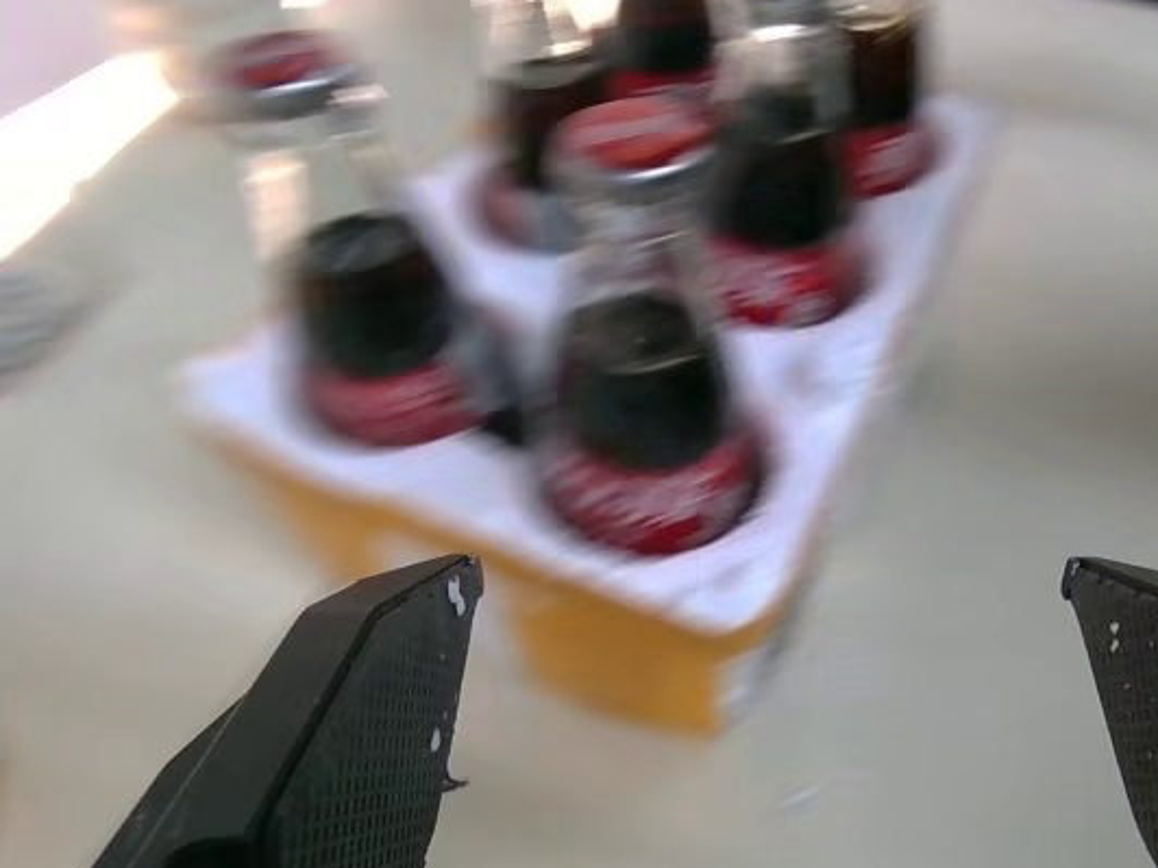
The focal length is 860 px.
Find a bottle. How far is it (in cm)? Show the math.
Location: (649, 455)
Edges: (650, 96), (650, 553)
Size in the image = 553 − 96 = 457 px
Actual size ≈ 10.2 cm
Depth = focal length × actual size / size in the image = 860 × 10.2 / 457 = 19.2 cm
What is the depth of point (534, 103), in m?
0.256
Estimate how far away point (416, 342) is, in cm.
22.1
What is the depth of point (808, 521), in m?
0.216
